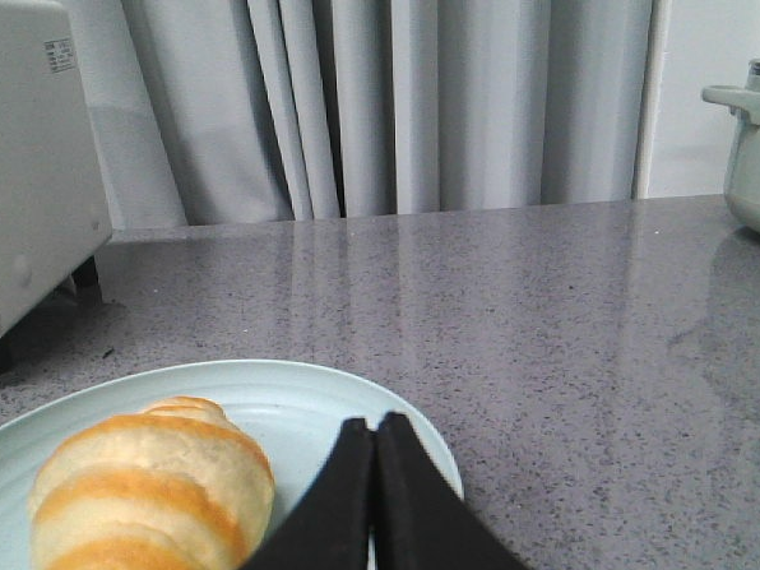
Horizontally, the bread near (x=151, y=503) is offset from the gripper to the left.
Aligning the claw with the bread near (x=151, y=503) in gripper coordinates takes 7.5 cm to the left and 6.4 cm down.
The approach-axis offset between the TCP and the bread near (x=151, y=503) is 6.9 cm.
